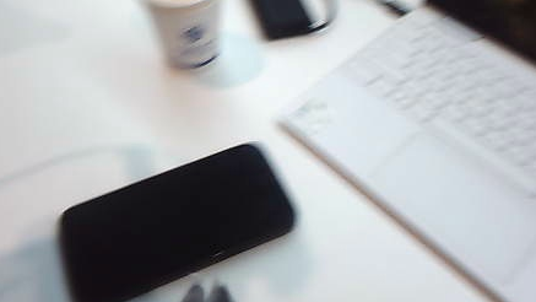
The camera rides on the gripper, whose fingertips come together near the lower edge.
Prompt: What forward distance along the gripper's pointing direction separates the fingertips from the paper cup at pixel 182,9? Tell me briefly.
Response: 0.338 meters or so.

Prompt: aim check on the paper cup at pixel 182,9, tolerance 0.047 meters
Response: No.

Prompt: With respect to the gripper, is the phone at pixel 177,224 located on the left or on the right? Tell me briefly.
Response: Left, that's it.

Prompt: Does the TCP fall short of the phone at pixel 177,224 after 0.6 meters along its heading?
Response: No.

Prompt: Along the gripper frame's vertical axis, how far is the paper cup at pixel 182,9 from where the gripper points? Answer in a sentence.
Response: Shift 0.103 meters down.

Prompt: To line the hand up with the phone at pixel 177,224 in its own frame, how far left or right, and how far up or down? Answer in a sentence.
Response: You'd move 0.052 meters left and 0.217 meters down.

